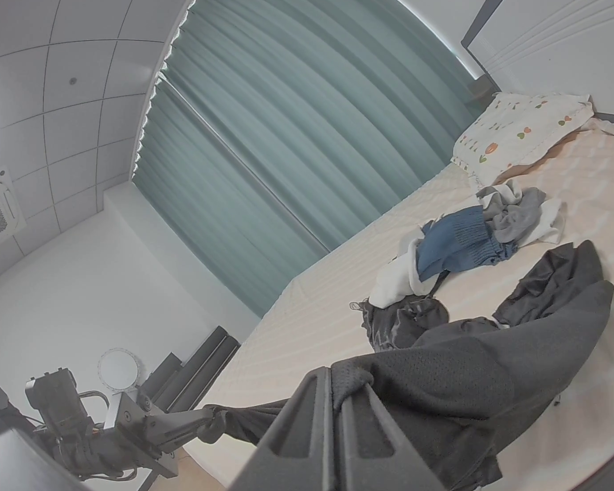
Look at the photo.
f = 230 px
the spot at (x=437, y=319) z distance from camera: 38 cm
the spot at (x=457, y=192) camera depth: 72 cm
the spot at (x=160, y=246) camera range: 273 cm
camera proximity the spot at (x=343, y=101) vs the spot at (x=161, y=192): the spot at (x=343, y=101)
closest between the spot at (x=502, y=140) and the spot at (x=161, y=276): the spot at (x=502, y=140)
range the spot at (x=161, y=276) to the spot at (x=457, y=192): 321 cm
